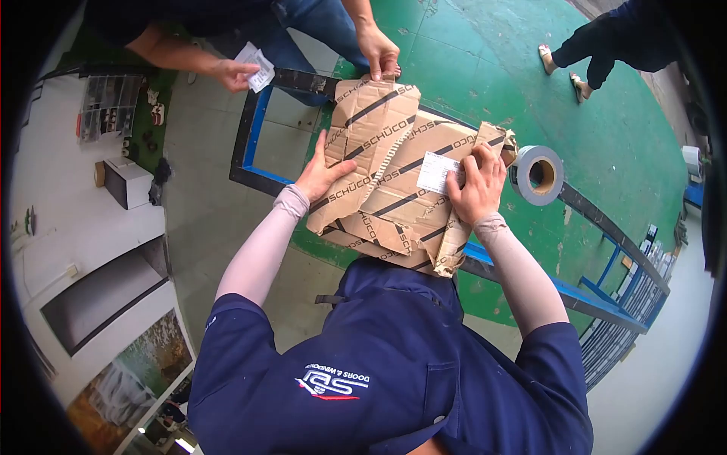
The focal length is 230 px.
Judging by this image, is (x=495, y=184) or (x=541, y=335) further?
(x=495, y=184)

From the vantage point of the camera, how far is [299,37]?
101.9cm

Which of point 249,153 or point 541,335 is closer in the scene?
point 541,335

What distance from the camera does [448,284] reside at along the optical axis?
0.511 m

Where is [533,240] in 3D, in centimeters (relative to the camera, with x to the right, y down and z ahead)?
(110.2, 13.3, 124.2)

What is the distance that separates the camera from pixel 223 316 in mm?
254

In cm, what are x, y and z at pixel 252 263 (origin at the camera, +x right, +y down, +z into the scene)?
(-18.6, 7.2, 34.3)

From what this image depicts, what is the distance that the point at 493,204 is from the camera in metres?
0.407

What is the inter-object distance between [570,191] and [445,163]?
40.4 cm

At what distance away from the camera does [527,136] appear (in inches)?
42.91

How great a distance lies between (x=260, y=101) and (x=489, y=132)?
1.913 feet

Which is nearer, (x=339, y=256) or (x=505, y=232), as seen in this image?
(x=505, y=232)

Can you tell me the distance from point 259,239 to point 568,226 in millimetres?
1756

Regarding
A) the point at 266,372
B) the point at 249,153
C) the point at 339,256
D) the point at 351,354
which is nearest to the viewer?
the point at 266,372

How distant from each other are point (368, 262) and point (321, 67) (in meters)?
1.196

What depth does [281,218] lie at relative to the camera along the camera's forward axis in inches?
15.30

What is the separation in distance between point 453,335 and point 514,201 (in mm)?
1271

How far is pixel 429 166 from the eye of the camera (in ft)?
1.464

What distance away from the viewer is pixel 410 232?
0.480 meters

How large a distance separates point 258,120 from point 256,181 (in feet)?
0.594

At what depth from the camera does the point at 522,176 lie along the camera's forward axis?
43.3 centimetres

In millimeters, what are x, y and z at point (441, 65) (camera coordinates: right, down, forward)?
(423, -874, 1059)

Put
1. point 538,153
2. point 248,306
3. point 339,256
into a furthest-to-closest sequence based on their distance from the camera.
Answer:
1. point 339,256
2. point 538,153
3. point 248,306
